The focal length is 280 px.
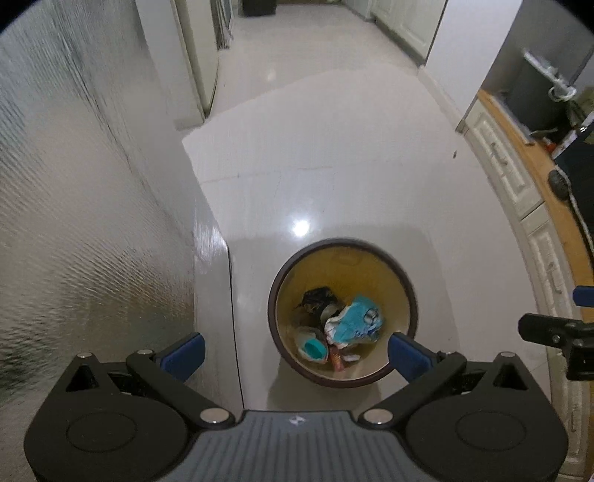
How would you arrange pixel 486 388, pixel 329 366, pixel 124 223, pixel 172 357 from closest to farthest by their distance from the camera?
1. pixel 486 388
2. pixel 172 357
3. pixel 124 223
4. pixel 329 366

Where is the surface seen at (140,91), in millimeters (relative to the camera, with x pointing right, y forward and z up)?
(-150, 193, 173)

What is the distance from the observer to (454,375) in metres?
0.077

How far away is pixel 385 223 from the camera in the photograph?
78.6 centimetres

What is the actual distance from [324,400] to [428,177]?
79.4 cm

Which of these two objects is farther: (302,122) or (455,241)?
(302,122)

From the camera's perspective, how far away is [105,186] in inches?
5.95

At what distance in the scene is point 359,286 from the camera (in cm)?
60.3

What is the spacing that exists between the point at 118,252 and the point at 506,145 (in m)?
1.127

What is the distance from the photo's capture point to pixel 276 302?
1.454 feet

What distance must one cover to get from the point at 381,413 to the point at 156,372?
7.0 cm

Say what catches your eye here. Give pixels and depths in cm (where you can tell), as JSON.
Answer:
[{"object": "silver textured appliance wall", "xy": [74, 204], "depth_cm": 11.6}, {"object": "wooden countertop", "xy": [544, 174]}, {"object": "teal lid", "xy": [311, 348], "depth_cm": 56.8}, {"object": "round brown trash bin", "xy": [404, 281], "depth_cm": 45.2}, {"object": "light blue wrapper", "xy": [356, 320], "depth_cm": 53.5}]

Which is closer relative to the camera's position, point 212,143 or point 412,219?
point 412,219

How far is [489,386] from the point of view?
63mm

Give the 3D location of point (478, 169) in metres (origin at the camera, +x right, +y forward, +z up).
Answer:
(0.735, 0.888, 0.412)

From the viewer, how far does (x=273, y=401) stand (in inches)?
24.27

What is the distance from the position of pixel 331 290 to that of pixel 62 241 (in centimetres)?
59.3

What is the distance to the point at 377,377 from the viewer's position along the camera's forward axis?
397 mm
